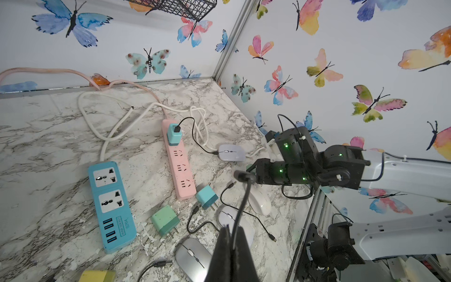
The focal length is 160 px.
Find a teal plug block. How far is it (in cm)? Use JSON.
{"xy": [174, 136], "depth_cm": 40.8}
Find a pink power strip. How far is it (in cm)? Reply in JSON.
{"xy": [180, 169], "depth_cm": 40.8}
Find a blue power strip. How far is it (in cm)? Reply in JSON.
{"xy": [116, 223], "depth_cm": 28.3}
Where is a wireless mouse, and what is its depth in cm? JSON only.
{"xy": [193, 256], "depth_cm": 32.2}
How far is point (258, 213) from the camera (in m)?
0.482
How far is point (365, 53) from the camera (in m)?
0.510
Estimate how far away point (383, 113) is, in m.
0.527
